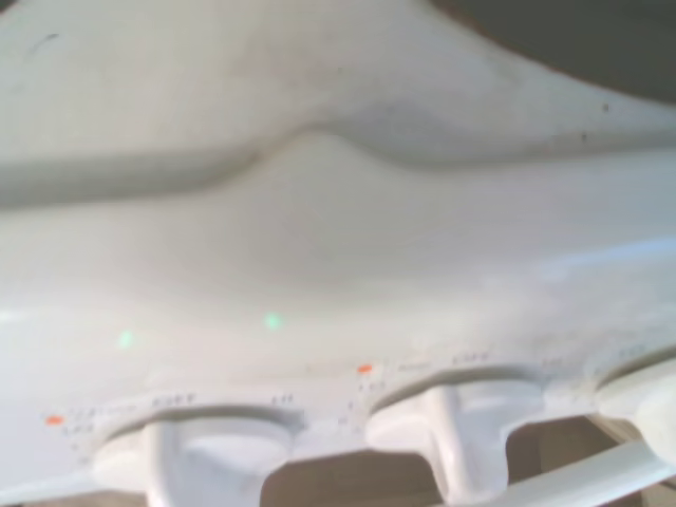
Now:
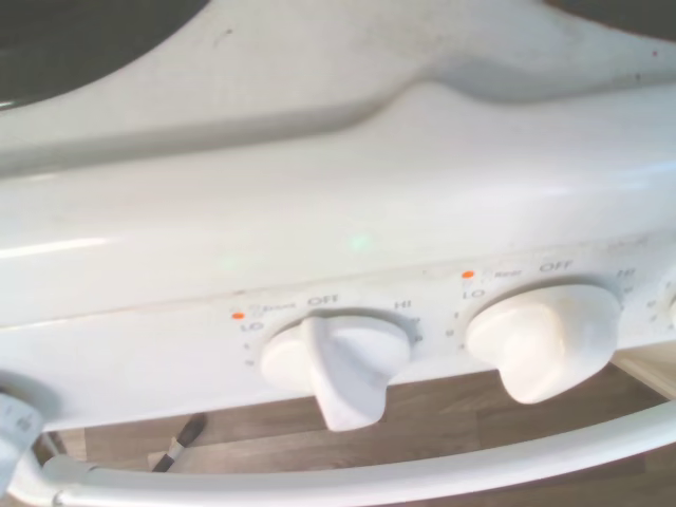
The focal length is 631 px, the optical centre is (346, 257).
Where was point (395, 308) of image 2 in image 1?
[273, 403]
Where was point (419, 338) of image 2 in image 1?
[305, 427]
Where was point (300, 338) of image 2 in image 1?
[141, 450]
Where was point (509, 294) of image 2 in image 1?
[416, 386]
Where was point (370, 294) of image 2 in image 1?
[238, 391]
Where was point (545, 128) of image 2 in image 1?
[471, 204]
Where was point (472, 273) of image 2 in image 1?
[370, 366]
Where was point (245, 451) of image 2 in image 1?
hidden
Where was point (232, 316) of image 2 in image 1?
[47, 420]
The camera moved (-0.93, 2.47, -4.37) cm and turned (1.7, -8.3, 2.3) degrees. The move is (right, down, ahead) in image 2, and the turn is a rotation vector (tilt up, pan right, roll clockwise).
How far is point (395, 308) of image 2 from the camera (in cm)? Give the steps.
Same point in image 1: (273, 403)
Lens distortion: small
Without the rotation = (273, 403) rotated by (-1.7, 8.3, -2.3) degrees = (371, 423)
Disparity in y = 423 - 308 = 115 px
Pixels from centre = 423 - 257 = 166 px
Depth = (focal length * move down - pixels from centre * move ahead) / disparity = (631 * 2.47 - 166 * (-4.37)) / 115 = (1558.57 - (-725.42)) / 115 = 2283.99 / 115 = 19.9 cm
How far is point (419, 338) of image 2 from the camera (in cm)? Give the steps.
Same point in image 1: (305, 427)
Lens distortion: small
Without the rotation = (305, 427) rotated by (-1.7, 8.3, -2.3) degrees = (404, 447)
Disparity in y = 447 - 338 = 109 px
Pixels from centre = 447 - 257 = 190 px
Depth = (focal length * move down - pixels from centre * move ahead) / disparity = (631 * 2.47 - 190 * (-4.37)) / 109 = (1558.57 - (-830.3)) / 109 = 2388.87 / 109 = 21.9 cm
